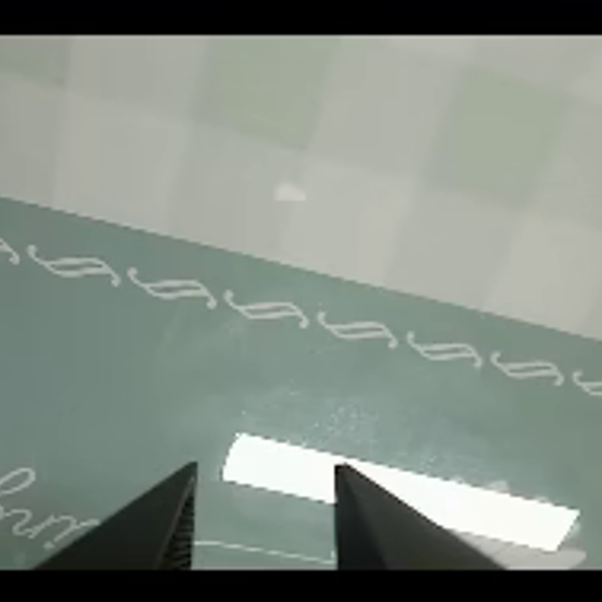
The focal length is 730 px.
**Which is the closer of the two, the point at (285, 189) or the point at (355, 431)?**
The point at (285, 189), by the look of it.

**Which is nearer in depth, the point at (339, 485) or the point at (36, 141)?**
The point at (339, 485).

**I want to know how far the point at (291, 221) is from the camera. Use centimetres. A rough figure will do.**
27 centimeters.

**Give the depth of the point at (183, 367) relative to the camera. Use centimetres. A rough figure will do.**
About 28 centimeters.

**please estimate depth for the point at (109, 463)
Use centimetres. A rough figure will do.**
30 centimeters, roughly.

